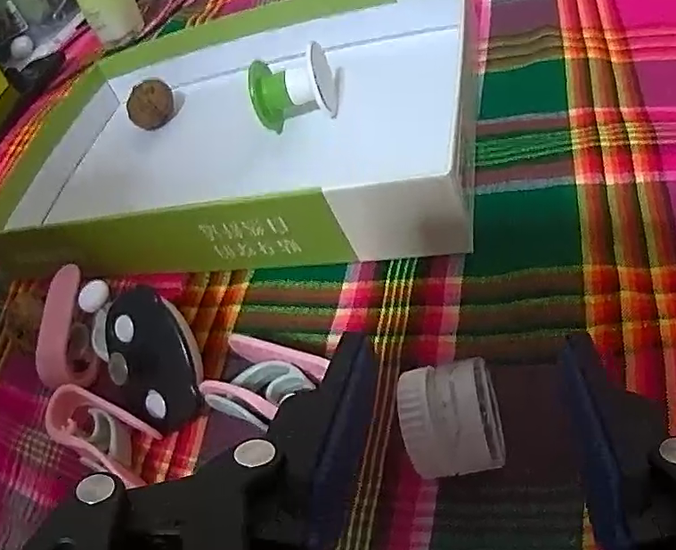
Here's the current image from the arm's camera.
Are the camera and the spot at pixel (593, 27) separated by more than 500 mm? No.
For the log: distance between the spot at pixel (224, 56) and the spot at pixel (540, 70)? Tell me briefly. About 174 mm, straight-line.
Find the depth of the spot at pixel (393, 450). Tell me briefly. Close to 138 mm.
Give me the depth of the spot at pixel (318, 291). Tell me briefly. The spot at pixel (318, 291) sits about 178 mm away.
Compared with the spot at pixel (224, 56), is the spot at pixel (445, 528) farther from the camera? No.
